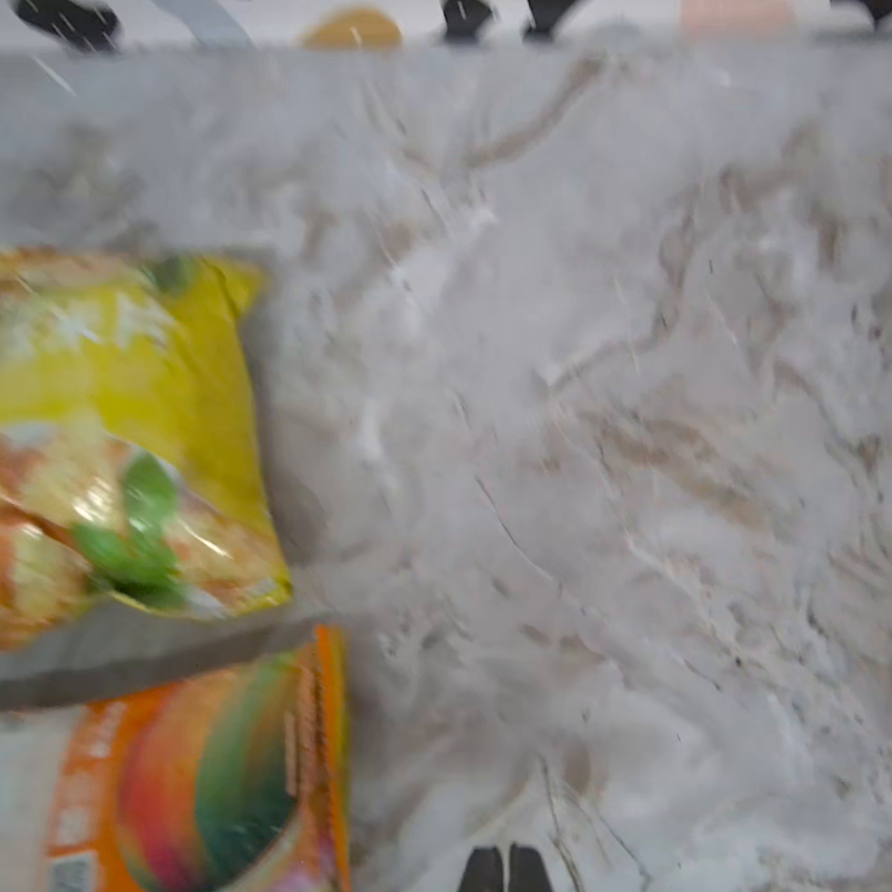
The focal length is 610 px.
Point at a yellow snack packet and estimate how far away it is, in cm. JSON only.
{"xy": [64, 471], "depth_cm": 16.5}
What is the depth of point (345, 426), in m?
0.219
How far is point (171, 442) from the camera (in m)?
0.173
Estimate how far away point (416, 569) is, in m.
0.201
